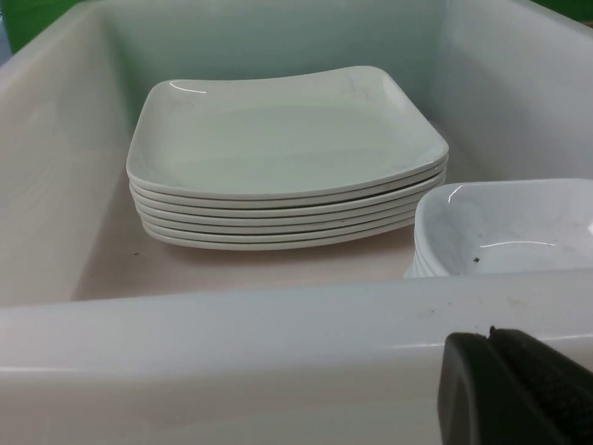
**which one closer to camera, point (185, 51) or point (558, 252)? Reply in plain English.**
Of point (558, 252) and point (185, 51), the one nearer the lens is point (558, 252).

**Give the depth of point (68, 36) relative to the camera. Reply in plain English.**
The picture puts point (68, 36) at a depth of 43.6cm.

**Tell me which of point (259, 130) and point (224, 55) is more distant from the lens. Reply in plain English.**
Of point (259, 130) and point (224, 55), the camera is farther from point (224, 55).

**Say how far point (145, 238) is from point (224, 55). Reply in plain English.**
The straight-line distance between point (145, 238) and point (224, 55) is 23.2cm.

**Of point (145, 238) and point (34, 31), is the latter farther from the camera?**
Yes

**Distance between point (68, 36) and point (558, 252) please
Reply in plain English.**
Measured point to point, point (68, 36) and point (558, 252) are 38.1cm apart.

